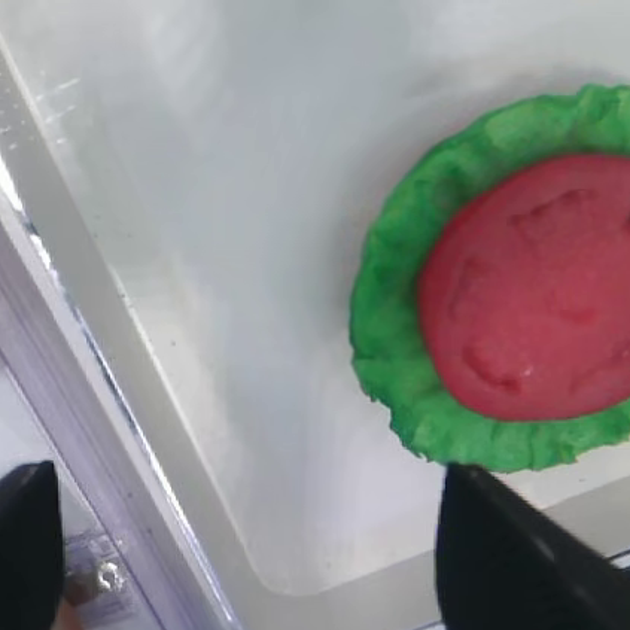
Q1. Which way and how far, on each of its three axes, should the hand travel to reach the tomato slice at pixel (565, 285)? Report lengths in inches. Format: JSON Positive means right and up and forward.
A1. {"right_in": 3.4, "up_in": 0.3, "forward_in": 3.4}

